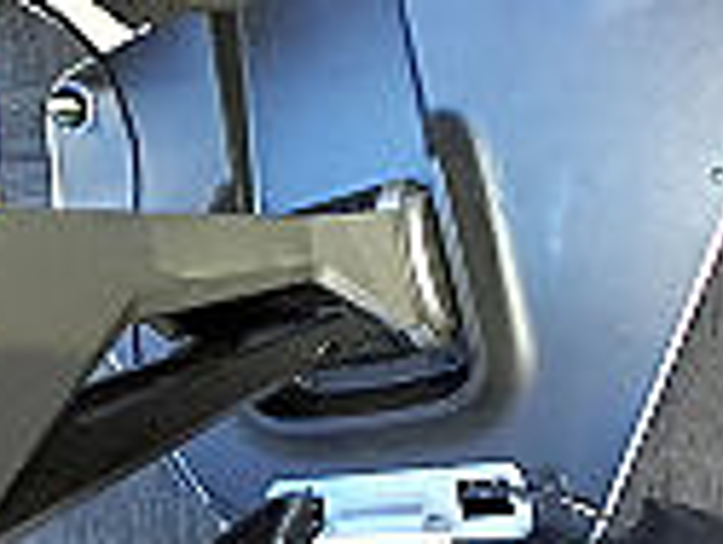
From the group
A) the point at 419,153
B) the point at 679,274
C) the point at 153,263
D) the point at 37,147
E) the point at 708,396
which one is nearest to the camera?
the point at 153,263

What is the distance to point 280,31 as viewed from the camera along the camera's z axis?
20.69 inches

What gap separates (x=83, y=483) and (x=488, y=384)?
31.0 centimetres

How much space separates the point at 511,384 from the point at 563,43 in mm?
265

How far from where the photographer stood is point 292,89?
50.9 cm

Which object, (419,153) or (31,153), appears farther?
(31,153)

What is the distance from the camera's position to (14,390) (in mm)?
116

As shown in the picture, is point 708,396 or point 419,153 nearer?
point 419,153

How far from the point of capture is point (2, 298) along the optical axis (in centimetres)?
11.9

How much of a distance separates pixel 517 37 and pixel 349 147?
0.558 feet

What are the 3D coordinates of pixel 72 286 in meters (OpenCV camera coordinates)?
(-0.075, 0.004, 0.134)

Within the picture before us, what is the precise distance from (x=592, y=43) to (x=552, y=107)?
2.11 inches

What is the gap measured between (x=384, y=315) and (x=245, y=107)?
0.33m

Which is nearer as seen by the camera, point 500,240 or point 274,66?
point 500,240

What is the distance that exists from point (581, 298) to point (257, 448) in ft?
1.03

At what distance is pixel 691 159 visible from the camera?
1.128ft

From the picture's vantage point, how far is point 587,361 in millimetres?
365

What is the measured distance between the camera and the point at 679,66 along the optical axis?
1.142 ft

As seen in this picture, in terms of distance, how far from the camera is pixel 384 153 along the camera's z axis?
1.503ft

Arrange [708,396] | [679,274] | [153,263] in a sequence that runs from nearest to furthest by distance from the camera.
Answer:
[153,263] → [679,274] → [708,396]

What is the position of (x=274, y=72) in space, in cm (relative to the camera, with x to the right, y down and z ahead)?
(-8.8, -20.3, 52.1)

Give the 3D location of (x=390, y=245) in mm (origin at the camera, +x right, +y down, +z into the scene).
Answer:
(18, -16, 316)

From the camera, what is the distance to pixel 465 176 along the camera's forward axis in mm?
403
